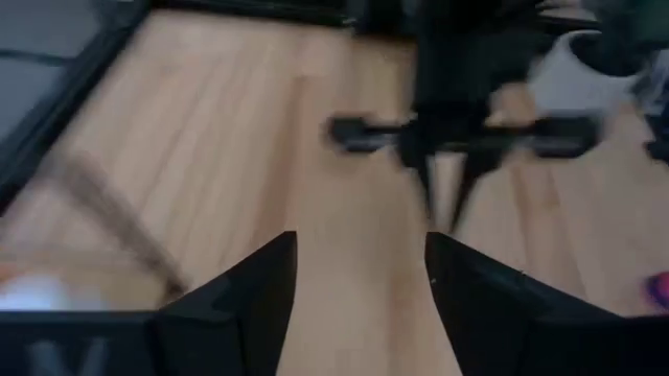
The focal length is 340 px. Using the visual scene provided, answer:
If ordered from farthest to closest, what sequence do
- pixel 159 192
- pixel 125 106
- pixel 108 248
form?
1. pixel 125 106
2. pixel 159 192
3. pixel 108 248

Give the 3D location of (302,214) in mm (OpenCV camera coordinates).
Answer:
(-36, 23, 353)

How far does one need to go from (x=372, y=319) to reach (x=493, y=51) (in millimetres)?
230

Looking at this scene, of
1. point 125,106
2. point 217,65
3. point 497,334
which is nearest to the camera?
point 497,334

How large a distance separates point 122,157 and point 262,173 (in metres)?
0.158

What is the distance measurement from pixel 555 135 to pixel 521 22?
0.243 feet

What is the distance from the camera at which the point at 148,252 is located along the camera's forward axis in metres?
0.319

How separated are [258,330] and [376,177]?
0.327 m

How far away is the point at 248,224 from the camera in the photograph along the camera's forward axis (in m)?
0.342

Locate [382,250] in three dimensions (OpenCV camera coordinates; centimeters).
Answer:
(4.5, 5.8, 33.8)

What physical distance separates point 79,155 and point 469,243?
1.422 feet

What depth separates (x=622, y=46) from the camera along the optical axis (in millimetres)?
370

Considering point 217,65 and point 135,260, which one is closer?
point 135,260

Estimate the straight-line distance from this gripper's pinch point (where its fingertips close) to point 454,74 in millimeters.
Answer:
148

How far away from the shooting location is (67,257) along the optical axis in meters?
0.309

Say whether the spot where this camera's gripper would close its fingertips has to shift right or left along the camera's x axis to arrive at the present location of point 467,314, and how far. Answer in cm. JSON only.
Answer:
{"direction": "right", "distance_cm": 2.1}

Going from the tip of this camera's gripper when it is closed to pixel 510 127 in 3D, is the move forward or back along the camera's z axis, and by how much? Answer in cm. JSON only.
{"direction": "forward", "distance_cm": 12.9}

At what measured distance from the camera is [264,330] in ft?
0.234

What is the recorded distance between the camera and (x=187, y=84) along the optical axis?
44.5 cm

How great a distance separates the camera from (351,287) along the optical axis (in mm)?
316

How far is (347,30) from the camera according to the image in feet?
1.745

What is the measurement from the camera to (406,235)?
1.145 ft

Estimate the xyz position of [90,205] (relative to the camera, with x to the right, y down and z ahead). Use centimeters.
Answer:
(-25.0, 1.3, 34.1)

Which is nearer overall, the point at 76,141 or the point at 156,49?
the point at 76,141

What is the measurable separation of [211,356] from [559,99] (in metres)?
0.512

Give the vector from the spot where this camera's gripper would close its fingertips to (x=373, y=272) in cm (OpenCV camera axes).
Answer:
(2.5, 5.8, 21.6)

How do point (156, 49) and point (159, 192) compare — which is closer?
point (159, 192)
